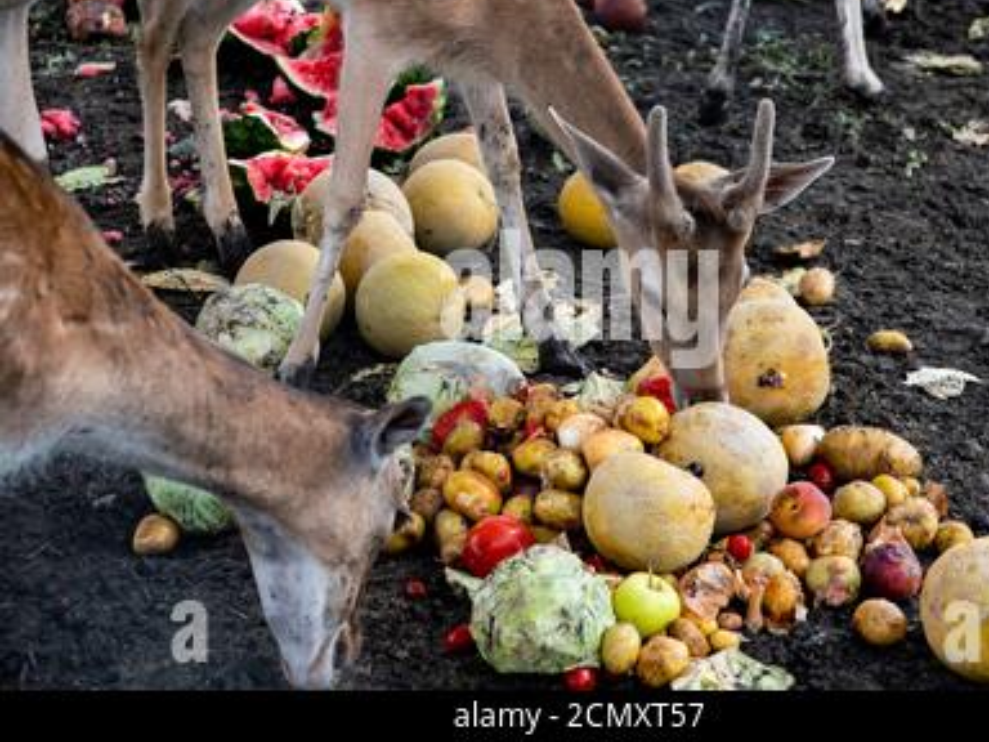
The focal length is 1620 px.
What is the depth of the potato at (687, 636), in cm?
508.6
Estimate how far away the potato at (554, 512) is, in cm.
550.8
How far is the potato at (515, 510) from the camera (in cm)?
558.6
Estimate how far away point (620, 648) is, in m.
4.988
